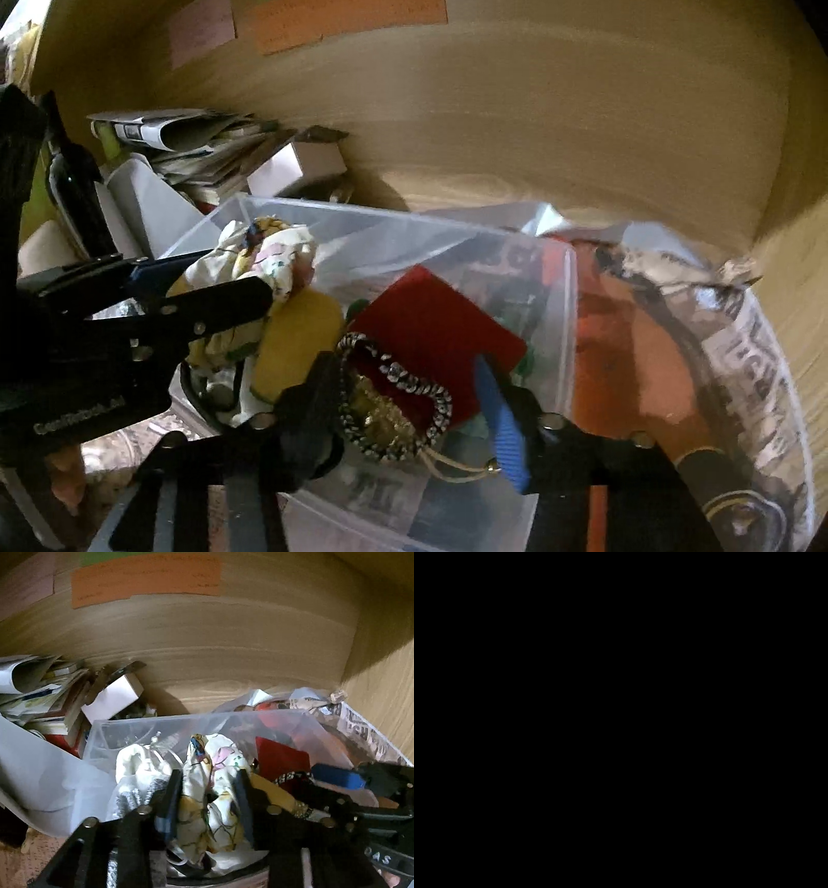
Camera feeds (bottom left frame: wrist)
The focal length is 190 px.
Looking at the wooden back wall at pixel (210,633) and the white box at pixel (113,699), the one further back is the wooden back wall.
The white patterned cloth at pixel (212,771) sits 117 millimeters from the camera.
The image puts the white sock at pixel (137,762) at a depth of 131 millimeters.
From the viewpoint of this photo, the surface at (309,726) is 213 millimeters away.
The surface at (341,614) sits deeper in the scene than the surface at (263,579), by 45 millimeters.
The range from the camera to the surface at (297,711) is 218 millimeters.
